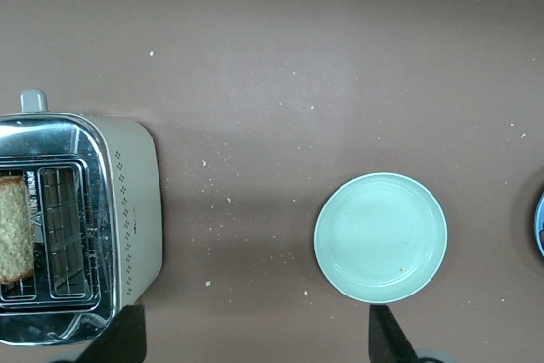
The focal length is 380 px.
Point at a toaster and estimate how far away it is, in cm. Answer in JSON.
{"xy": [86, 167], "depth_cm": 38.4}
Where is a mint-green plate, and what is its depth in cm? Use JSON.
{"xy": [380, 234], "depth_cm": 57.6}
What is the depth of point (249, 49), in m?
0.55
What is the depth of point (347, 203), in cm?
56.9
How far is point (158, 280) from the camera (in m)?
0.58
